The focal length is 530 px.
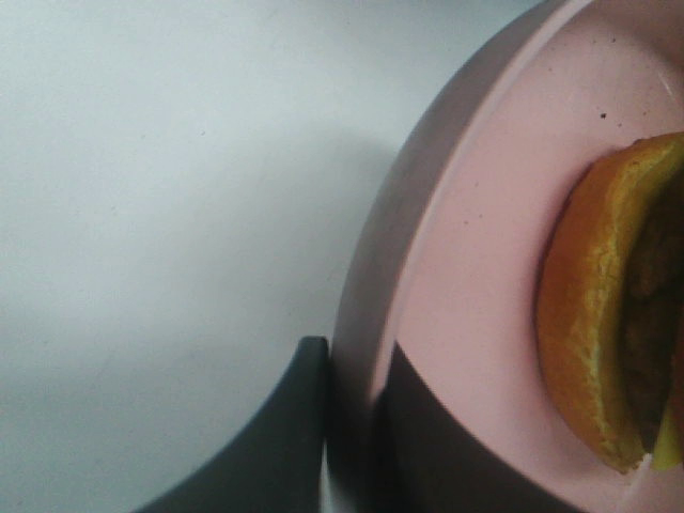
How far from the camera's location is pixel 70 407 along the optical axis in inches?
7.99

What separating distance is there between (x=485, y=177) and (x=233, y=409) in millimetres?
172

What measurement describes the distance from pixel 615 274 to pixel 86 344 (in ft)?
0.598

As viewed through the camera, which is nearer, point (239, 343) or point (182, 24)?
point (182, 24)

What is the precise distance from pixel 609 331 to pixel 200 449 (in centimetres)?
18.1

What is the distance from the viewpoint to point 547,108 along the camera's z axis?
5.51 inches

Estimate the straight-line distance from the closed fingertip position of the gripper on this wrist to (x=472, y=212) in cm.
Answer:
5.2

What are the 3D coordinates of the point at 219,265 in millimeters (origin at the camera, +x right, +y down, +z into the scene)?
(-54, 13, 236)

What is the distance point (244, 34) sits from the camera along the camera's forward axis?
232 millimetres

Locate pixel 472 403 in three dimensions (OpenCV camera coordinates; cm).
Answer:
(3.5, 4.5, 14.3)

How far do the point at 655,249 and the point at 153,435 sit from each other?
0.199 m

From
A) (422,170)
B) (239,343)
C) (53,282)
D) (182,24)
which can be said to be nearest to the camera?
(422,170)

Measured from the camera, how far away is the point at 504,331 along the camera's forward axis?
0.149 m

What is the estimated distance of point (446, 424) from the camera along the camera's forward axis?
8.2cm

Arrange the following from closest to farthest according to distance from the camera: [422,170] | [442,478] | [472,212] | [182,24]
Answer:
[442,478], [422,170], [472,212], [182,24]

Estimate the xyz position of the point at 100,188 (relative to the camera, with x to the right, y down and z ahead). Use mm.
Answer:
(-90, -18, 201)

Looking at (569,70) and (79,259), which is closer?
(569,70)

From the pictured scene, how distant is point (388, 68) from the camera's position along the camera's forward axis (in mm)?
287

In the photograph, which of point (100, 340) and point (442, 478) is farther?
point (100, 340)

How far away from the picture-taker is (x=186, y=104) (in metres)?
0.218

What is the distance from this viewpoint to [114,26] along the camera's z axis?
0.199 meters

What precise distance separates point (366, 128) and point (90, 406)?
180mm

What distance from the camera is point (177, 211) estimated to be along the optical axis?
0.221m

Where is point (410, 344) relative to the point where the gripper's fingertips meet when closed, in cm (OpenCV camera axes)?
(1.6, -0.5, 0.7)

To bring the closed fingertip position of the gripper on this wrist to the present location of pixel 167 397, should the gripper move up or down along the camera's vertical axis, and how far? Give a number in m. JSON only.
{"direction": "down", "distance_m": 0.037}

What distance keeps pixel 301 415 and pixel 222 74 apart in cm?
17.9

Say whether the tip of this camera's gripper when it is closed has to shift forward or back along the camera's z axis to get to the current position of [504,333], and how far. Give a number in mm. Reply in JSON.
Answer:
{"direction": "forward", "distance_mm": 28}
